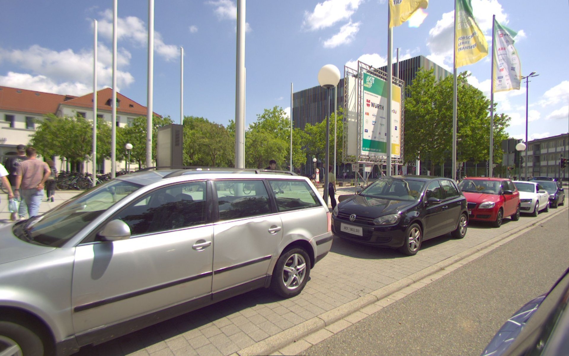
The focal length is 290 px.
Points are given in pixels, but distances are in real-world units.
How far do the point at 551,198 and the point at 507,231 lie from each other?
8276 millimetres

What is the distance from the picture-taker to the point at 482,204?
8.97 metres

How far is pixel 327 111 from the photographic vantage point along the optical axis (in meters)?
7.11

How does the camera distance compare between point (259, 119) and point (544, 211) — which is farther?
point (259, 119)

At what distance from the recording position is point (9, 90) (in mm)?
56980

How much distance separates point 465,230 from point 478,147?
2332 cm

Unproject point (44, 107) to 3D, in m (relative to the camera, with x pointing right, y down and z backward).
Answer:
(-45.43, -12.45, -56.62)

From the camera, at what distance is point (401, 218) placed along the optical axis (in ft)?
17.8

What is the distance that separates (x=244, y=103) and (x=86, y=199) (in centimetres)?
311

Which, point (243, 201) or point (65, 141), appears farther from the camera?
point (65, 141)

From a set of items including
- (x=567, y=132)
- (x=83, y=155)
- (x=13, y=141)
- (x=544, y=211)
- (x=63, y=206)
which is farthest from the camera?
(x=567, y=132)

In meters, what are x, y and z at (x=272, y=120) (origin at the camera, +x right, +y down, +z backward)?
(-1.26, -8.37, -46.86)

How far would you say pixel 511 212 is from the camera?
31.6ft

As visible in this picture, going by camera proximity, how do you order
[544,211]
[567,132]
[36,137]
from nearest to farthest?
[544,211], [36,137], [567,132]

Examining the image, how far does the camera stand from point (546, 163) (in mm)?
79859

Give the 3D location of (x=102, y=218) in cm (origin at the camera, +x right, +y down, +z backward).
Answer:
(-207, 49, -341)

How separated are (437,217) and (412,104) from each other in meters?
25.2

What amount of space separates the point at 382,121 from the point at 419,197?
647 centimetres

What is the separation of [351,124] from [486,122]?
2234 centimetres

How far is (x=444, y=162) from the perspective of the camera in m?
27.5

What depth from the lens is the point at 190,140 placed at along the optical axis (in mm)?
25309

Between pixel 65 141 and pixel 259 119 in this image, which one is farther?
pixel 259 119

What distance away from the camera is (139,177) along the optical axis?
2785 mm
